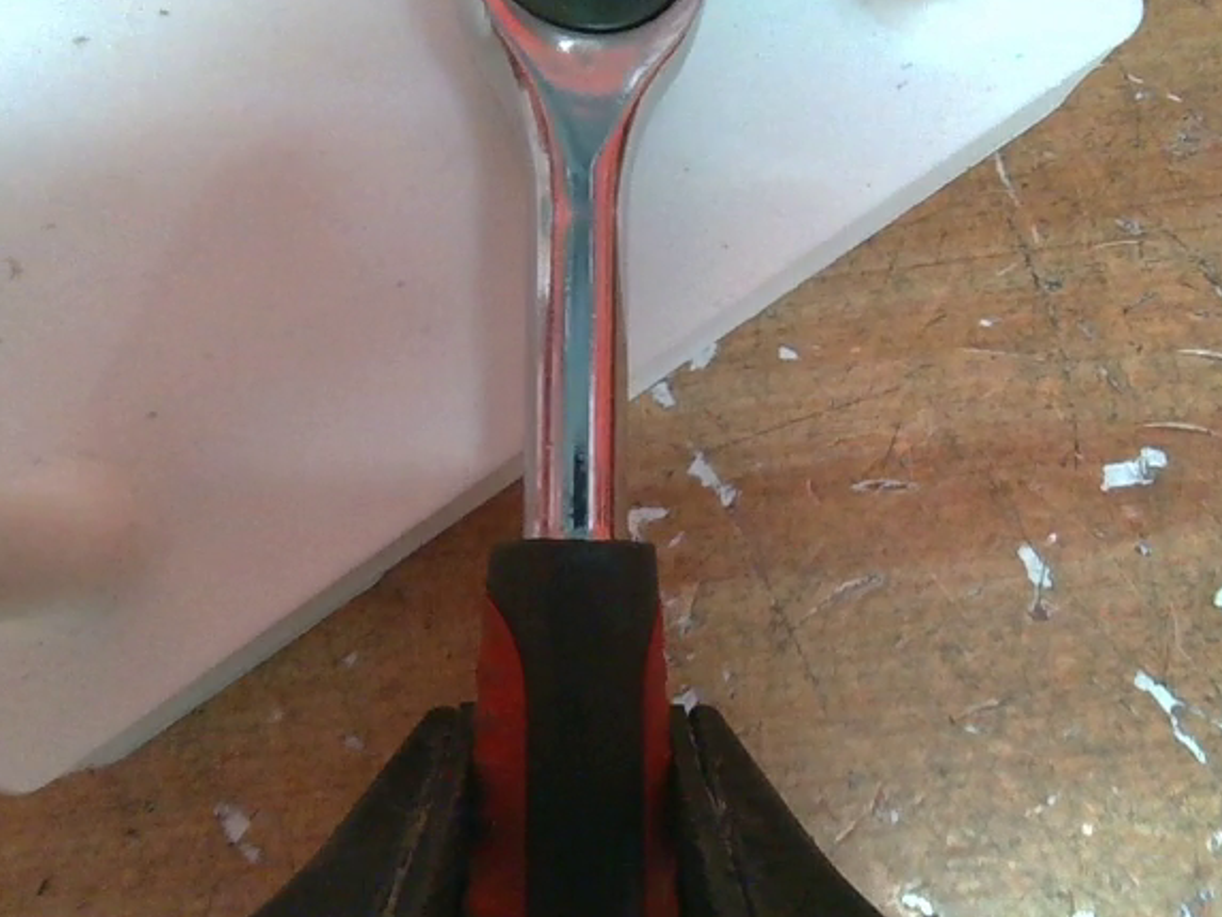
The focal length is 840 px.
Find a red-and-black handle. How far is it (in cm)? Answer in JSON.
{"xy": [570, 860], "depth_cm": 7.6}
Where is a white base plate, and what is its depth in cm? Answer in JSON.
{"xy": [216, 180], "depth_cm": 9.8}
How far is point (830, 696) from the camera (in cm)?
10.2
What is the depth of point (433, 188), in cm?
9.7
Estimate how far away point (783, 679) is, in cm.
10.2
